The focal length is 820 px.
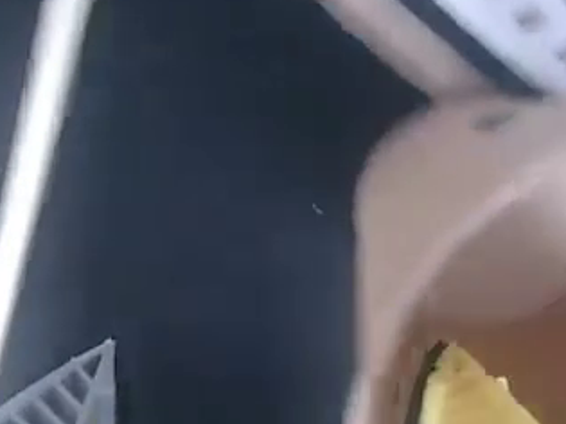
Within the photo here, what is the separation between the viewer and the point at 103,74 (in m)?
0.181

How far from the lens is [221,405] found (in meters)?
0.204

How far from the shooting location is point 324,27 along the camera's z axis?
181 millimetres

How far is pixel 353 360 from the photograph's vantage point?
202 mm

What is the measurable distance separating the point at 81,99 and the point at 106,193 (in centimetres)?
2.2

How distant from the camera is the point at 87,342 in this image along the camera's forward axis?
0.198m

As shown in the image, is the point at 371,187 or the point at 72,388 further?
the point at 371,187

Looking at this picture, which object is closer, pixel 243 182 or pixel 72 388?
pixel 72 388

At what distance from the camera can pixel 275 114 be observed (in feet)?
0.609

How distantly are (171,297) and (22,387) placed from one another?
0.046m

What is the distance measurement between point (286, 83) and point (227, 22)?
1.9 centimetres

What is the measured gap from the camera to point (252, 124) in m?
0.186

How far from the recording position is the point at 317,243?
19.4 centimetres

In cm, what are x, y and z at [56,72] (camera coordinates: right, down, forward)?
(-5.1, -3.1, 18.1)

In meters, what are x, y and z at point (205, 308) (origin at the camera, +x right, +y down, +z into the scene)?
(-0.019, 0.023, 0.197)

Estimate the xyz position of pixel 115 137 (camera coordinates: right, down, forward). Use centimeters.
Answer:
(-3.8, -1.7, 18.5)

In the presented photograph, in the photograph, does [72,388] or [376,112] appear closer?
[72,388]

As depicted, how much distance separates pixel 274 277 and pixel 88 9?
0.244 feet

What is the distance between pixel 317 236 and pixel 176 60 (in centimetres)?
5.2

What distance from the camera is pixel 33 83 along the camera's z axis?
0.181 meters

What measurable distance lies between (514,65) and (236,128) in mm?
61
